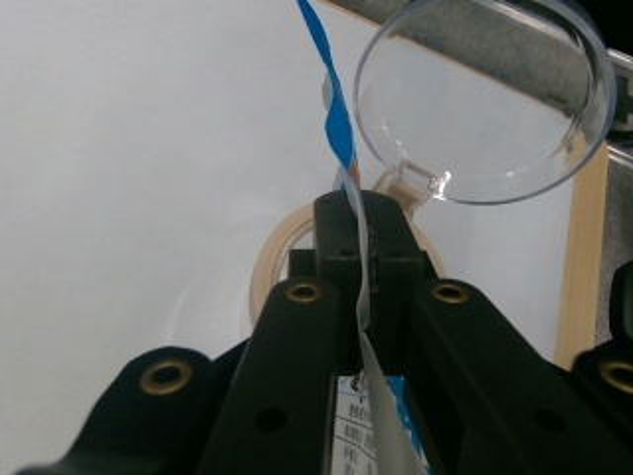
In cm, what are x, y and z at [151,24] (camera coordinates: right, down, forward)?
(-11.5, -14.8, 29.9)

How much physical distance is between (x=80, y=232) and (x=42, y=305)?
0.043 meters

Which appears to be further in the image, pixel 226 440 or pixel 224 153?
pixel 224 153

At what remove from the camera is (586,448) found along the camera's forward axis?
0.048 meters

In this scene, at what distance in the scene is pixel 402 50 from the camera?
0.445 ft

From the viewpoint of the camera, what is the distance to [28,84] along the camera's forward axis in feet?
0.871

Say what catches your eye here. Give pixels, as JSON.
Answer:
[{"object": "clear cup", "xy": [483, 101]}]

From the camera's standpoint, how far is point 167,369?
2.47 inches

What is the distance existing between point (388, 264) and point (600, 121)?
87 millimetres

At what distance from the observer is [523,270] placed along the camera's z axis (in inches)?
11.78

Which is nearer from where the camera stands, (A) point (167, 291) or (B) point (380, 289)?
(B) point (380, 289)

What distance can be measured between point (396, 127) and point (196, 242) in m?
0.145

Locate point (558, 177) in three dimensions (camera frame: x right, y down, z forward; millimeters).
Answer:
(81, -20, 142)

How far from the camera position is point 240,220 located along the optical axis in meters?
0.265

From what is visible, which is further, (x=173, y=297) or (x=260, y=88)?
(x=260, y=88)

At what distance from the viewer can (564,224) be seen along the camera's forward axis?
1.058ft

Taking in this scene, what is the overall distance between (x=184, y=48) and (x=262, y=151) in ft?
0.308

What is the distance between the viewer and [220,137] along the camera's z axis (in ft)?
0.922
